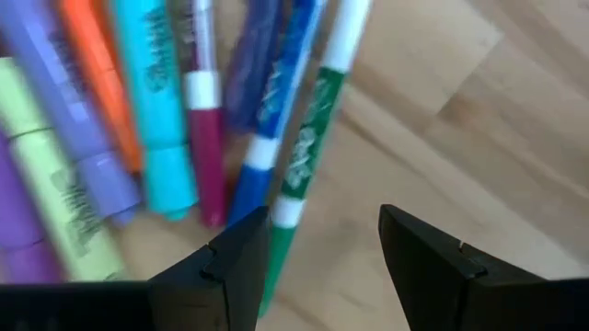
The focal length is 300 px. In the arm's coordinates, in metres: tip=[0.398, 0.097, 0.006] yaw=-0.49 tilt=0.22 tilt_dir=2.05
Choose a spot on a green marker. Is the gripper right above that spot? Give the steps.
Green marker: at (304, 156)
Spot straight below the gripper: (331, 204)
Gap right in the image ≈ -0.009 m
Gap up in the image ≈ 0.021 m
Image right, in the arm's axes = (cos(yaw), sin(yaw)) = (cos(-0.49), sin(-0.49)) = (0.882, -0.471)
Image up, in the arm's axes = (-sin(yaw), cos(yaw)) = (0.471, 0.882)
Move = gap right × image right + gap up × image up = -0.009 × (0.882, -0.471) + 0.021 × (0.471, 0.882) = (0.002, 0.023) m
New position = tip + move = (0.398, 0.097) + (0.002, 0.023) = (0.400, 0.120) m
Length of the move = √(0.002² + 0.023²) = 0.023 m
Lined up (within 0.02 m)? 0.023 ≥ 0.02, so no
